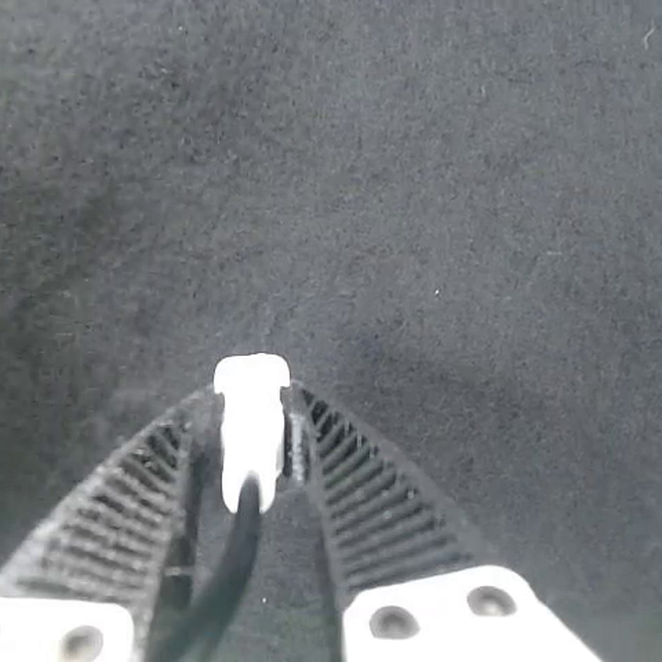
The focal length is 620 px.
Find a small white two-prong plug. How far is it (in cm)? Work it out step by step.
Location: (250, 429)
Edges: (221, 433), (283, 433)
Apparent span = 283 − 221 = 62 px
True span ≈ 1.2 cm
Distance = focal length × true span / apparent span = 620 × 1.2 / 62 = 12.0 cm
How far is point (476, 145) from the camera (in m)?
0.191
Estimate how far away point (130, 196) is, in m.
0.181
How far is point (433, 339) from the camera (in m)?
0.186
